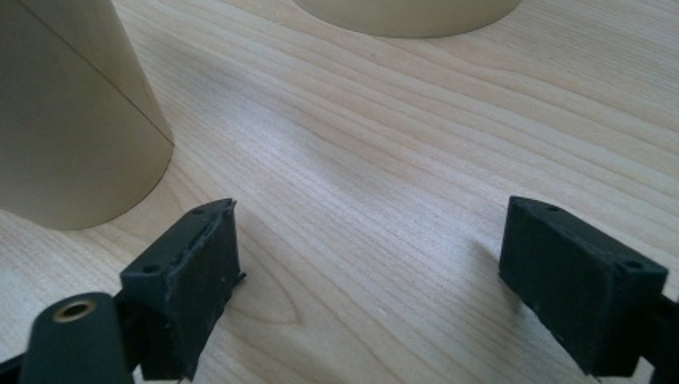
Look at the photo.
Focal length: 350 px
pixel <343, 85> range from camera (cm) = 14.0
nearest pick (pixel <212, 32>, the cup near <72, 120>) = cup near <72, 120>
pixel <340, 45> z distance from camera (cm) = 15.2
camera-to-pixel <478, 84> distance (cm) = 14.0
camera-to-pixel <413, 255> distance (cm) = 10.4
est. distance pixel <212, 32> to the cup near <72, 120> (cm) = 9.6
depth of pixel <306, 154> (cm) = 12.3
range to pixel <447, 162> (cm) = 12.1
